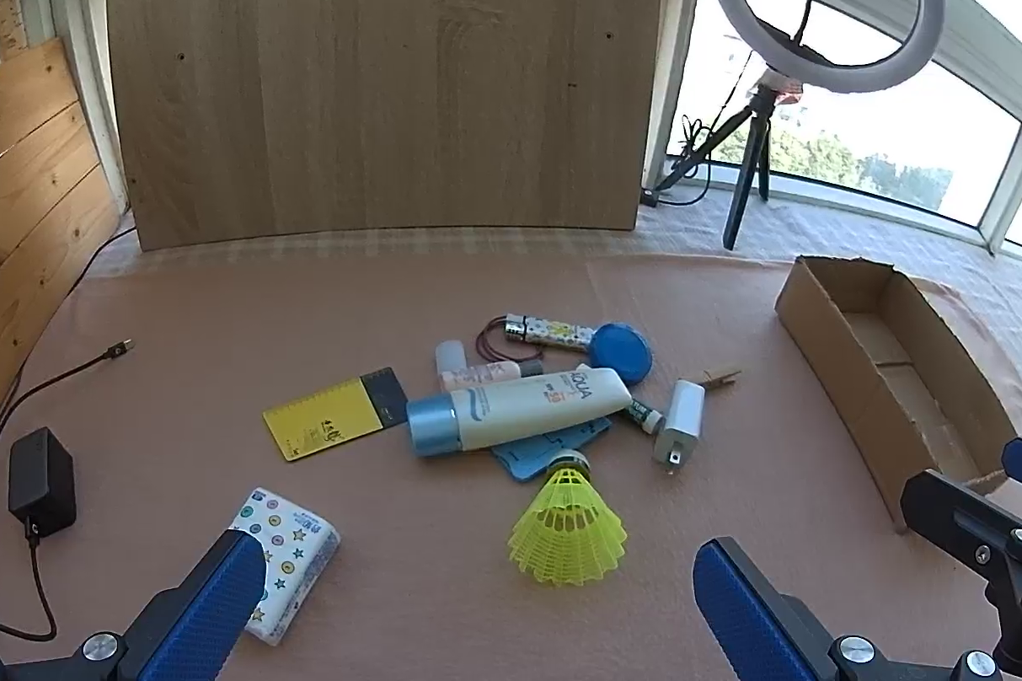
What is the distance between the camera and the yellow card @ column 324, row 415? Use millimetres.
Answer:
343mm
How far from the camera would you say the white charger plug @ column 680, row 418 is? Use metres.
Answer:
0.312m
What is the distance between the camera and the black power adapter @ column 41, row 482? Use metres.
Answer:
0.248m
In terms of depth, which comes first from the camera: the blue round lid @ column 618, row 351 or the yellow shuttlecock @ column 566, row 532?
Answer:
The yellow shuttlecock
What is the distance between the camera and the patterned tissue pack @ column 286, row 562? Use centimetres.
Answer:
24.5cm
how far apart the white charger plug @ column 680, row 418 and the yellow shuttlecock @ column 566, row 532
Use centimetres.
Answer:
11.6cm
